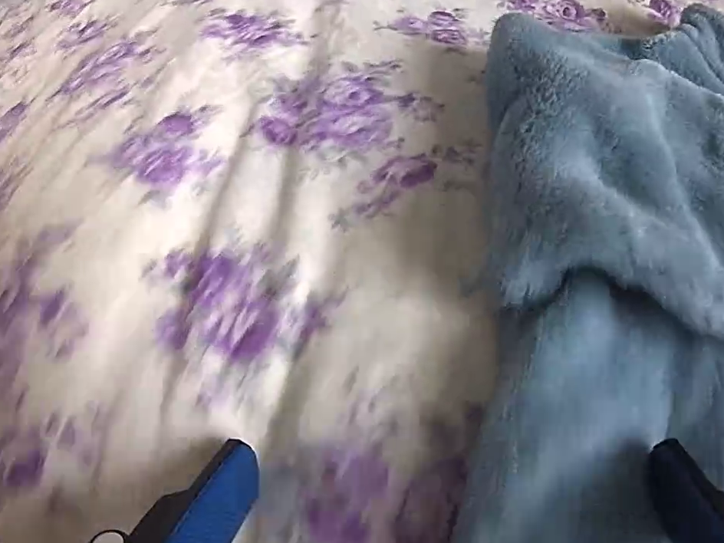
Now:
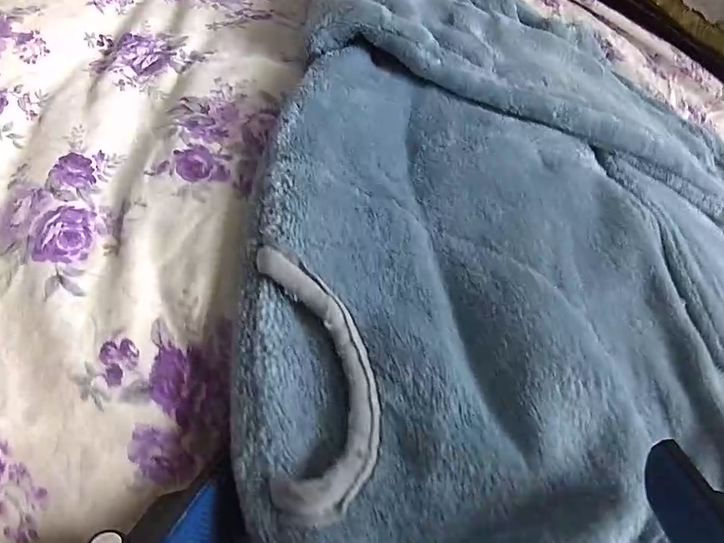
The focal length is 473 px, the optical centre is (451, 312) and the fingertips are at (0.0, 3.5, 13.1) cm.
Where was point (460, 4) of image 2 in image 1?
[715, 101]
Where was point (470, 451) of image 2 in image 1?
out of view
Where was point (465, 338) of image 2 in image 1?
out of view
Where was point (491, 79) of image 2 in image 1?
out of view
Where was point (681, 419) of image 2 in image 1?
out of view
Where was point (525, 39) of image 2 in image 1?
out of view
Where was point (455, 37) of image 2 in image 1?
out of view
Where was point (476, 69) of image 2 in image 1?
out of view
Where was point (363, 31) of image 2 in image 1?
[599, 268]
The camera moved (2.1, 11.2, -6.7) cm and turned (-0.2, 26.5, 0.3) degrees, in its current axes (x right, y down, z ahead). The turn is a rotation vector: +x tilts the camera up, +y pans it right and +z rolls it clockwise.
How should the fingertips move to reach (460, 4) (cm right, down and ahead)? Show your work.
In image 1: (715, 101)
Lens distortion: too large to triangulate
Depth ≈ 25.5 cm
Right of the camera ≈ 0.6 cm
Down from the camera ≈ -19.7 cm
Offset = (right, down, depth) - fingertips = (0.6, -19.7, 25.5) - (0.0, 3.5, 13.1) = (0.6, -23.2, 12.4) cm
Between the fingers? no
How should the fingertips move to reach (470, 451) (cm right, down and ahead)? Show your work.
In image 1: out of view, so can't triangulate
Depth ≈ 10.5 cm
Right of the camera = (x - centre x) × depth / focal length = (470 - 451) × 10.5 / 473 = 0.4 cm
Down from the camera = (y - centre y) × depth / focal length = (451 - 312) × 10.5 / 473 = 3.1 cm
Offset = (right, down, depth) - fingertips = (0.4, 3.1, 10.5) - (0.0, 3.5, 13.1) = (0.4, -0.4, -2.6) cm
Between the fingers? yes
